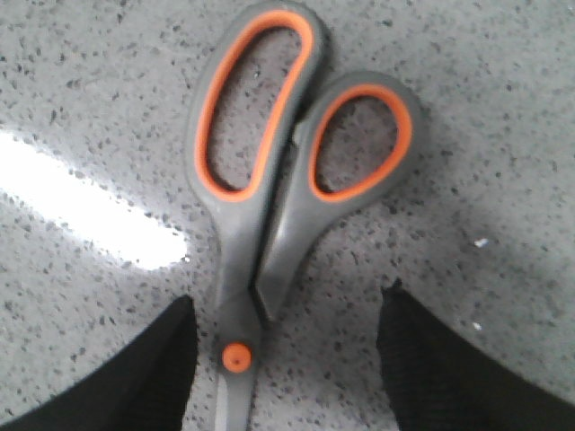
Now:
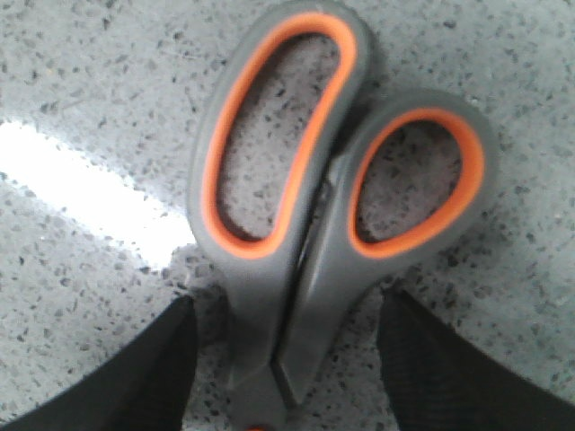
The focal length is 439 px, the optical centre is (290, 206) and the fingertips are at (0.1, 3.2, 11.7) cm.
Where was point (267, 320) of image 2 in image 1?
[245, 253]
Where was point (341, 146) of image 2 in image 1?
[303, 114]
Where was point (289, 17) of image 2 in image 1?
[263, 13]
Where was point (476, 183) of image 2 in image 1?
[407, 144]
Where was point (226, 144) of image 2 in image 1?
[214, 113]
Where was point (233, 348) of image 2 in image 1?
[219, 276]
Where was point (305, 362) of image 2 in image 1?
[276, 286]
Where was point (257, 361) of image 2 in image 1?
[238, 284]
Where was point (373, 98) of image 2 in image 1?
[328, 79]
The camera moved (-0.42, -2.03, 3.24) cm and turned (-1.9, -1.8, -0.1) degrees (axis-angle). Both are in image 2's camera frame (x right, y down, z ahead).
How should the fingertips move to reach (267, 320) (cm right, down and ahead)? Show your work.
Match in image 1: (245, 253)
Lens distortion: small
Without the rotation = (245, 253) rotated by (1.9, 1.8, 0.1) degrees = (259, 238)
Parallax in y = 238 - 320 = -82 px
Pixels from centre = 238 - 206 = 32 px
Depth = (focal length * move down - pixels from centre * move ahead) / parallax = (439 * (-2.03) - 32 * 3.24) / (-82) = (-891.17 - 103.68) / (-82) = -994.85 / (-82) = 12.1 cm
Right of the camera = (x - centre x) * depth / focal length = (267 - 290) * 12.1 / 439 = -0.6 cm
Down from the camera = (y - centre y) * depth / focal length = (320 - 206) * 12.1 / 439 = 3.1 cm
Offset = (right, down, depth) - fingertips = (-0.6, 3.1, 12.1) - (0.1, 3.2, 11.7) = (-0.7, -0.1, 0.4) cm
Between the fingers? yes
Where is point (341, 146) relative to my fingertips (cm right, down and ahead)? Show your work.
Match in image 1: (303, 114)
Lens distortion: small
Without the rotation = (303, 114) rotated by (1.9, 1.8, 0.1) degrees = (317, 99)
Parallax in y = 99 - 146 = -47 px
Pixels from centre = 99 - 206 = -107 px
Depth = (focal length * move down - pixels from centre * move ahead) / parallax = (439 * (-2.03) - (-107) * 3.24) / (-47) = (-891.17 - (-346.68)) / (-47) = -544.49 / (-47) = 11.6 cm
Right of the camera = (x - centre x) * depth / focal length = (341 - 290) * 11.6 / 439 = 1.3 cm
Down from the camera = (y - centre y) * depth / focal length = (146 - 206) * 11.6 / 439 = -1.6 cm
Offset = (right, down, depth) - fingertips = (1.3, -1.6, 11.6) - (0.1, 3.2, 11.7) = (1.2, -4.8, -0.1) cm
Between the fingers? no
